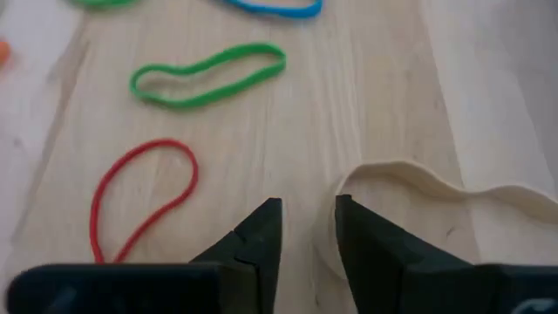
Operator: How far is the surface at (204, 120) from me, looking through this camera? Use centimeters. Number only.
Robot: 13.7
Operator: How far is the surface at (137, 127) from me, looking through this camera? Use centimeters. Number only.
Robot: 13.3
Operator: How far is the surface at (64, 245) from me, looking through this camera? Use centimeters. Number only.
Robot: 11.3
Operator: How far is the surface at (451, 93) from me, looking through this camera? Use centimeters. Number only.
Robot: 15.5
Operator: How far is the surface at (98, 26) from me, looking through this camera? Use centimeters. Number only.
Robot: 15.2
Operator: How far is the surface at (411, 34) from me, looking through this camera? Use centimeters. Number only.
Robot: 16.8
